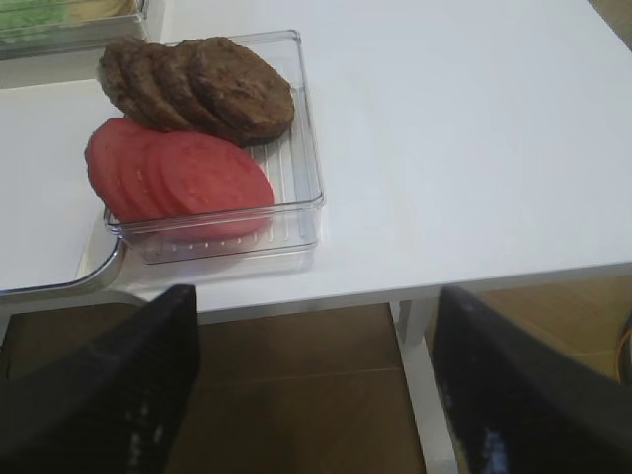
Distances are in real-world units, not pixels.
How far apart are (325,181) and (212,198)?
96mm

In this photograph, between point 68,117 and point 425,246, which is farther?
point 68,117

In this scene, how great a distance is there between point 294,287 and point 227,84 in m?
0.15

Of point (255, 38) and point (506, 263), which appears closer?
point (506, 263)

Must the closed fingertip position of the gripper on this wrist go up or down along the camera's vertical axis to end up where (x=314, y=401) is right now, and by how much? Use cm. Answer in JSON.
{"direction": "down", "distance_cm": 35.5}

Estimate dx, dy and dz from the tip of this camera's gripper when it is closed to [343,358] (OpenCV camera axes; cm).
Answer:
(5.4, 27.9, 95.0)

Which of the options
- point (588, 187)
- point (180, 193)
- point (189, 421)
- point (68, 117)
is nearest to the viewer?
point (180, 193)

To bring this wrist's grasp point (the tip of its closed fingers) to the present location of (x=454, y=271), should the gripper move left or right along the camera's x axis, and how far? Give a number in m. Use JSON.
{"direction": "right", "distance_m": 0.090}

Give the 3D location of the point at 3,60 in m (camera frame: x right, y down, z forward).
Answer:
(-0.285, -0.146, 0.438)

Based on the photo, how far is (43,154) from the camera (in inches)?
15.85

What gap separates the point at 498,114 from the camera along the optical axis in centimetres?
40.5

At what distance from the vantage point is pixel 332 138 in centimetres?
39.9

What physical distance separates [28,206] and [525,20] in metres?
0.48

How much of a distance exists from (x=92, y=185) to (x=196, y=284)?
0.09 meters

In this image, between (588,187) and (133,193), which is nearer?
(133,193)

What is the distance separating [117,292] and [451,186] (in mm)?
246

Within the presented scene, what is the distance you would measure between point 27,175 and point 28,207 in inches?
1.48

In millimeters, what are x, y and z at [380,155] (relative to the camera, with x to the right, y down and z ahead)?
(49, -53, 383)

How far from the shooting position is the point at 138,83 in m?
0.34

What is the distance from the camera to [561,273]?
31.6 cm

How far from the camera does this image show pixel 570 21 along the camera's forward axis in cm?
47.9

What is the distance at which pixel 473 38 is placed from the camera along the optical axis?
1.554 feet

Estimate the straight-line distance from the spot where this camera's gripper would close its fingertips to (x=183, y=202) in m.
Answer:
0.20

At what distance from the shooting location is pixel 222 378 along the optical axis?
3.505ft

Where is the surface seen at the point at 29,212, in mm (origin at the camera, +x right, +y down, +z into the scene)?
(-216, -7, 363)

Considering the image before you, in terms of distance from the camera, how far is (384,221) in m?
0.34

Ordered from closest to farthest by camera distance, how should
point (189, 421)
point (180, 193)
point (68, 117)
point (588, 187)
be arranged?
1. point (180, 193)
2. point (588, 187)
3. point (68, 117)
4. point (189, 421)
